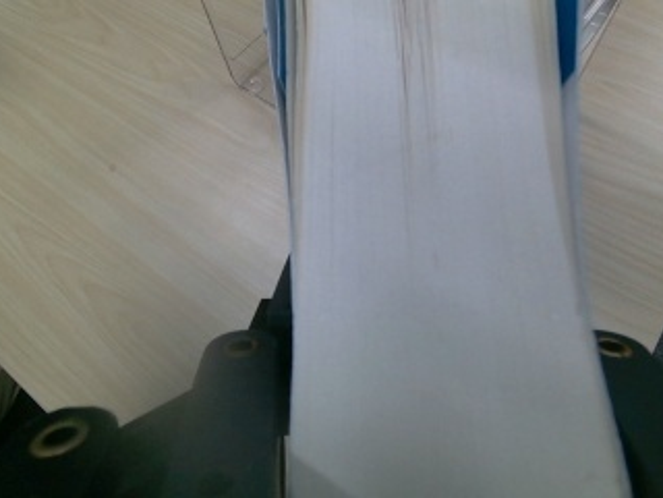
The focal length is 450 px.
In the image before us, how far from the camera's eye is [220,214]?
0.340 metres

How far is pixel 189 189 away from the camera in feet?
1.156

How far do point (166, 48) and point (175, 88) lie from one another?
1.98 inches

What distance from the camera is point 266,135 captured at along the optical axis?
14.30 inches

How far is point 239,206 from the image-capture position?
340 millimetres

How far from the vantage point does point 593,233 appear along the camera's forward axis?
0.981 feet

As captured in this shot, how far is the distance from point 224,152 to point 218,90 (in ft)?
0.218

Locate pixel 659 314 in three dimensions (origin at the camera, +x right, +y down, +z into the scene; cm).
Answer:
(20.9, 4.2, 27.3)

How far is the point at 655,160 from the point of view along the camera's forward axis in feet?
1.038

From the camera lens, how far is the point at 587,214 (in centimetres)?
30.5

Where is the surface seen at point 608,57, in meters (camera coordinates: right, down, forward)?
(0.229, -0.159, 0.358)

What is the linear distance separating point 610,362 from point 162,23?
0.474 meters

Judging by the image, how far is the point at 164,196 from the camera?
0.353m

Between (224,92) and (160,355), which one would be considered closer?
(160,355)

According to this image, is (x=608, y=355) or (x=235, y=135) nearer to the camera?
(x=608, y=355)

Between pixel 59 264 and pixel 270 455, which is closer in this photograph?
pixel 270 455

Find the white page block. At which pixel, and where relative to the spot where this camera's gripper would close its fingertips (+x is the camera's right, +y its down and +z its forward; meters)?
(438, 258), offset (0.002, -0.007, -0.039)

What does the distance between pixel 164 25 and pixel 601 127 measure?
1.295 feet
